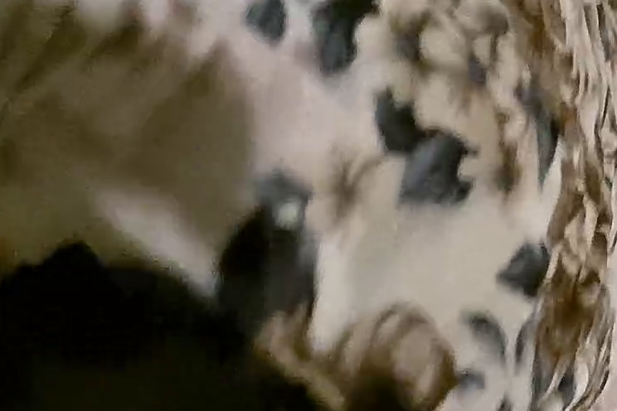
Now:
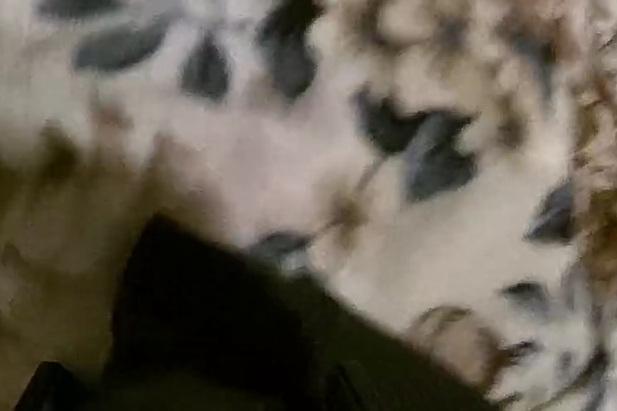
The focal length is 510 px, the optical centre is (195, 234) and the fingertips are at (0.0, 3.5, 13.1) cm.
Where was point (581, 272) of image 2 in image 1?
[535, 335]
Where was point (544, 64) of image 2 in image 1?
[550, 133]
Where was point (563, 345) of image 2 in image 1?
[505, 394]
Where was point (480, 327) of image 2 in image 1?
[438, 342]
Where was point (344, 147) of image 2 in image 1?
[360, 129]
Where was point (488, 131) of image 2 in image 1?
[485, 167]
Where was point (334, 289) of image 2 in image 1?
[319, 253]
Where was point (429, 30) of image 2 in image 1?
[460, 64]
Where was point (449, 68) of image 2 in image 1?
[467, 102]
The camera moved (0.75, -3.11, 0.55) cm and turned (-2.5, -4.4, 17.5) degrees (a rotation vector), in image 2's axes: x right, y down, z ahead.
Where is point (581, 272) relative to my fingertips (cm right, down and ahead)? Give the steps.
Match in image 1: (535, 335)
Lens distortion: too large to triangulate
Depth by eye ~ 18.3 cm
Right of the camera ~ 17.7 cm
Down from the camera ~ 1.7 cm
Offset = (right, down, depth) - fingertips = (17.7, 1.7, 18.3) - (0.0, 3.5, 13.1) = (17.7, -1.8, 5.2) cm
Is that point where the fingertips would close? no
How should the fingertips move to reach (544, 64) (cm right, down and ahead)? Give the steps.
Match in image 1: (550, 133)
Lens distortion: too large to triangulate
Depth by eye ~ 17.9 cm
Right of the camera ~ 15.6 cm
Down from the camera ~ -7.6 cm
Offset = (right, down, depth) - fingertips = (15.6, -7.6, 17.9) - (0.0, 3.5, 13.1) = (15.6, -11.1, 4.8) cm
Is that point where the fingertips would close? no
